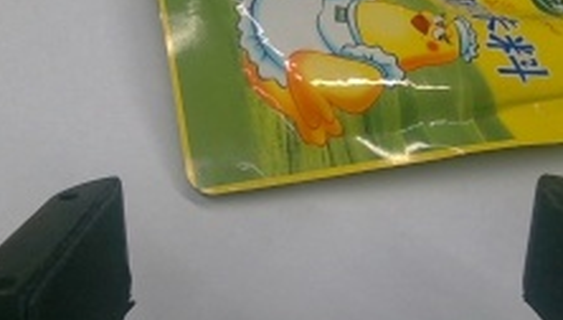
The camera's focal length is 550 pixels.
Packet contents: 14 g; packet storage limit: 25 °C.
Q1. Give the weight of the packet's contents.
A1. 14 g

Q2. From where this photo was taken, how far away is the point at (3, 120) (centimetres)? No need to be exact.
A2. about 16 centimetres

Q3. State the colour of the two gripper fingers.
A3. The gripper fingers are a dark, nearly black colour.

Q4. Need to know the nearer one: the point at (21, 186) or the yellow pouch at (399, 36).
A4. the point at (21, 186)

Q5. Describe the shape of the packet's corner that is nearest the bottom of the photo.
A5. Rounded

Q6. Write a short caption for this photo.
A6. Glossy cartoon packet between gripper fingers

